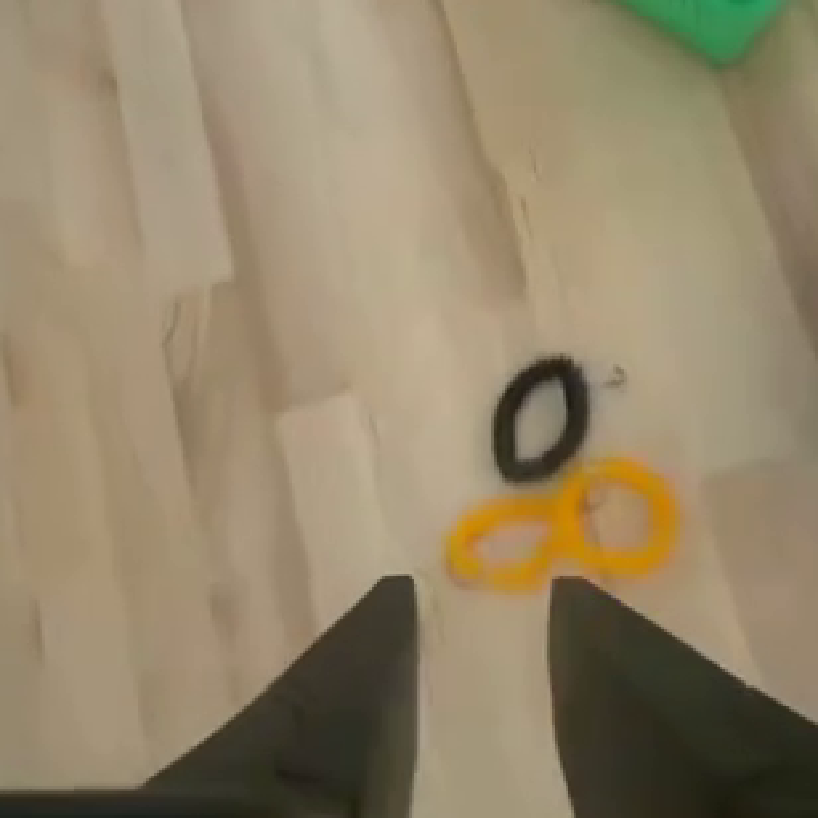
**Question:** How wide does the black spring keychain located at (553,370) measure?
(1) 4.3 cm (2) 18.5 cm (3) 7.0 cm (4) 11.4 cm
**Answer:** 1

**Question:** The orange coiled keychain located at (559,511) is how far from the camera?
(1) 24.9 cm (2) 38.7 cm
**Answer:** 2

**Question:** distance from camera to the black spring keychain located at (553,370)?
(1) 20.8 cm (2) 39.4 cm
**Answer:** 2

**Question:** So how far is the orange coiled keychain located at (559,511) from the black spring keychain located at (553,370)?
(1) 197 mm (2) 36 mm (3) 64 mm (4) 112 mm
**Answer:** 3

